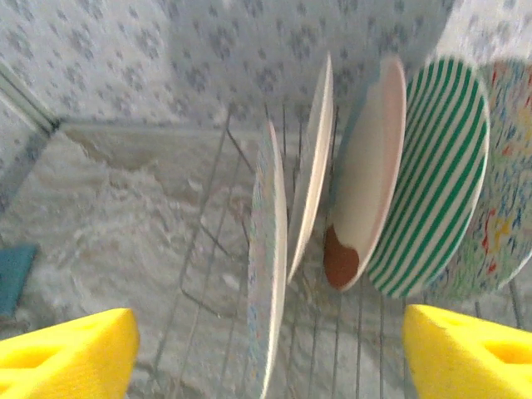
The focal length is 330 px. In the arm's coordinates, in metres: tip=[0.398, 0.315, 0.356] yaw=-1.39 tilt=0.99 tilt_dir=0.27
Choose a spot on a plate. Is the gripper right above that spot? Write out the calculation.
Plate: pixel (357, 233)
Where the gripper would land: (312, 377)
Gap right in the picture ≈ 0.058 m
Gap up in the picture ≈ 0.116 m
Picture right, in the arm's axes = (cos(yaw), sin(yaw)) = (cos(-1.39), sin(-1.39)) = (0.180, -0.984)
Picture up, in the arm's axes = (-sin(yaw), cos(yaw)) = (0.984, 0.180)
Move = gap right * picture right + gap up * picture up = 0.058 * (0.180, -0.984) + 0.116 * (0.984, 0.180) = (0.125, -0.036) m
Target = tip + move = (0.398, 0.315) + (0.125, -0.036) = (0.523, 0.279) m
Length of the move = sqrt(0.125^2 + (-0.036)^2) = 0.130 m
Lined up (within 0.02 m)? 0.130 >= 0.02, so no
